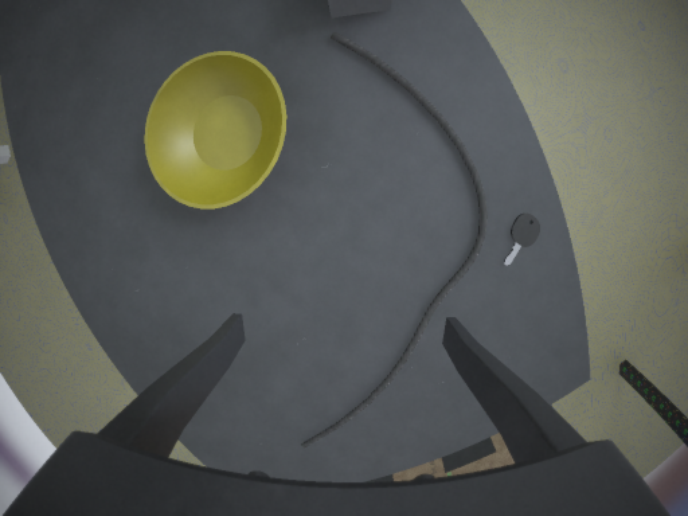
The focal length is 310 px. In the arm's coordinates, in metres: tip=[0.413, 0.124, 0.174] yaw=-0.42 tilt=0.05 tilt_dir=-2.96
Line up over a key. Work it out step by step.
Key: pixel (523, 234)
Going straight down, the gripper lands at: (349, 273)
Gap right in the picture ≈ 0.146 m
Gap up in the picture ≈ 0.038 m
Picture right, in the arm's axes = (cos(yaw), sin(yaw)) = (cos(-0.42), sin(-0.42)) = (0.913, -0.408)
Picture up, in the arm's axes = (-sin(yaw), cos(yaw)) = (0.408, 0.913)
Move = gap right · picture right + gap up · picture up = 0.146 · (0.913, -0.408) + 0.038 · (0.408, 0.913) = (0.149, -0.025) m
New position = tip + move = (0.413, 0.124) + (0.149, -0.025) = (0.562, 0.099) m
Distance to move = √(0.149² + (-0.025)²) = 0.151 m
Already lined up (within 0.02 m)? 0.151 ≥ 0.02, so no
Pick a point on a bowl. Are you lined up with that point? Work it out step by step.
Bowl: pixel (215, 129)
Going straight down, the gripper lands at: (349, 273)
Gap right in the picture ≈ -0.109 m
Gap up in the picture ≈ 0.119 m
Picture right, in the arm's axes = (cos(yaw), sin(yaw)) = (cos(-0.42), sin(-0.42)) = (0.913, -0.408)
Picture up, in the arm's axes = (-sin(yaw), cos(yaw)) = (0.408, 0.913)
Move = gap right · picture right + gap up · picture up = -0.109 · (0.913, -0.408) + 0.119 · (0.408, 0.913) = (-0.051, 0.153) m
New position = tip + move = (0.413, 0.124) + (-0.051, 0.153) = (0.362, 0.277) m
Distance to move = √((-0.051)² + 0.153²) = 0.161 m
Lined up (within 0.02 m)? 0.161 ≥ 0.02, so no
